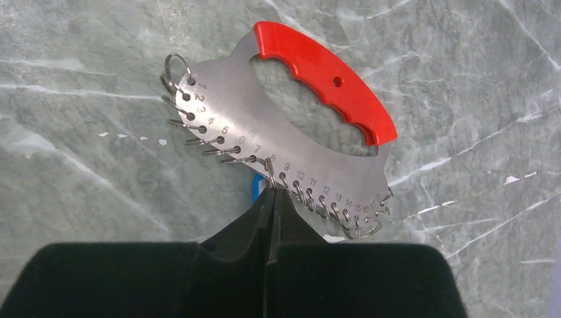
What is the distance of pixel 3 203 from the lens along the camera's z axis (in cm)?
14.7

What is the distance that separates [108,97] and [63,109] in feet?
0.07

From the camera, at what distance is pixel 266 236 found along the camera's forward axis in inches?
3.31

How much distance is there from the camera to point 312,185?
0.621 ft

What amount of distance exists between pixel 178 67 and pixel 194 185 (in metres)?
0.07

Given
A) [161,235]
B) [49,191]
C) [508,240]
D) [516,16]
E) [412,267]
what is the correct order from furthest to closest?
[508,240] > [516,16] > [161,235] > [49,191] > [412,267]

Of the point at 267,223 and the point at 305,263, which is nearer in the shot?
the point at 305,263

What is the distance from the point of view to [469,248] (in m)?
0.27

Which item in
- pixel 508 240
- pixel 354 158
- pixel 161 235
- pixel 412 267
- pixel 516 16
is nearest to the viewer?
pixel 412 267

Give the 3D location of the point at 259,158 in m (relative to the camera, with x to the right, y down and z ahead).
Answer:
(-0.013, 0.000, 0.174)

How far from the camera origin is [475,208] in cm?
26.2

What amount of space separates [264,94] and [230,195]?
67 mm

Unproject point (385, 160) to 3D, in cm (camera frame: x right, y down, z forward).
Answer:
(7.8, 0.1, 21.1)

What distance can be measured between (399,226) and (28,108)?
0.26 metres

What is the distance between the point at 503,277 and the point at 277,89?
1.057 feet

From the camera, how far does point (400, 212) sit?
0.23 meters

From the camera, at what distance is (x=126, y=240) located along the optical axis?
0.17 metres

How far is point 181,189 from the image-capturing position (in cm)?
17.4

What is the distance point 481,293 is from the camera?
298 millimetres

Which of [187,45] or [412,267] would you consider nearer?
[412,267]

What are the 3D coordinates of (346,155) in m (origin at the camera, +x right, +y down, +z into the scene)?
(0.046, -0.003, 0.197)

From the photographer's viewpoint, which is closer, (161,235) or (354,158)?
(161,235)

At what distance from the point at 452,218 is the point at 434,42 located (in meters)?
0.15
